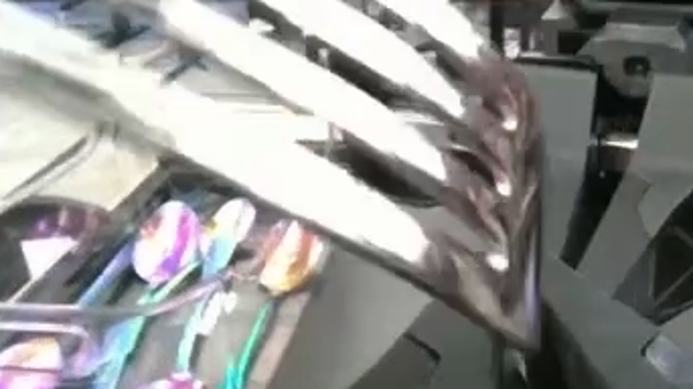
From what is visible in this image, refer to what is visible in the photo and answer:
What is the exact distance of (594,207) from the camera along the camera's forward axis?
0.488ft

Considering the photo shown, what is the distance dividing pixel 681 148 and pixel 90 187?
1.535 feet

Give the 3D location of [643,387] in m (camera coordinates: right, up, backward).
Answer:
(0.028, -0.018, -0.059)

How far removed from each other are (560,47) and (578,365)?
0.128 meters

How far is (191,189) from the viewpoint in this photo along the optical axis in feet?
1.770

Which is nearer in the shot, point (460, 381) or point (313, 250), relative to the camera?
point (460, 381)

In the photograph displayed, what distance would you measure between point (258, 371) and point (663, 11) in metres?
0.287

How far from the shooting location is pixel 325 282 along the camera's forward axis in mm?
446

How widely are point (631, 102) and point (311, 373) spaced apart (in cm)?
25.9

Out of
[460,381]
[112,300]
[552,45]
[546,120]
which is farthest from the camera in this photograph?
[112,300]

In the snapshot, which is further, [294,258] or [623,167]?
[294,258]

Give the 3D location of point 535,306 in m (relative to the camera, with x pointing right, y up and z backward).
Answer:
(0.025, -0.015, -0.083)

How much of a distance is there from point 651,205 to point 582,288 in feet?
0.179

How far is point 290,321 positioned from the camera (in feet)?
1.347

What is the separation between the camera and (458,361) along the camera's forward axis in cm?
6.8

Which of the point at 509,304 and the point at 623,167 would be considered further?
the point at 623,167

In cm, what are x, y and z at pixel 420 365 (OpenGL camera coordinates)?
(0.8, -1.7, -6.7)

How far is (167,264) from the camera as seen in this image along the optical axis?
45.5 cm

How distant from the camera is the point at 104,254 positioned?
470mm

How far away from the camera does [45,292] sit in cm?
43.3

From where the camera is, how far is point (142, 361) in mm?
379

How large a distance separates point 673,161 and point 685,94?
0.059 ft

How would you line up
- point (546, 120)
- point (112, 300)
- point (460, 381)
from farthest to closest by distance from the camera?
point (112, 300)
point (546, 120)
point (460, 381)
